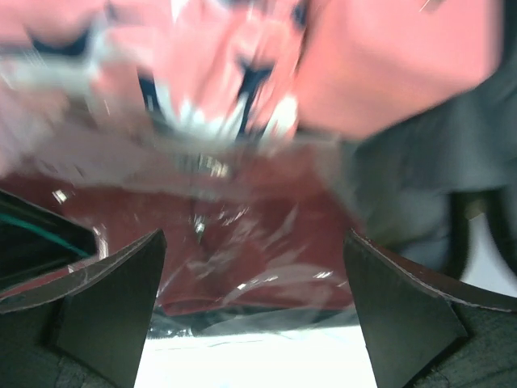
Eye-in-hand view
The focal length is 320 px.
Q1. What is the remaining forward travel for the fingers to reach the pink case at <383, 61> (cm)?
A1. 12.4 centimetres

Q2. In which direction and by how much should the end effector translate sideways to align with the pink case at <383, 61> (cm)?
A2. 8.8 centimetres to the right

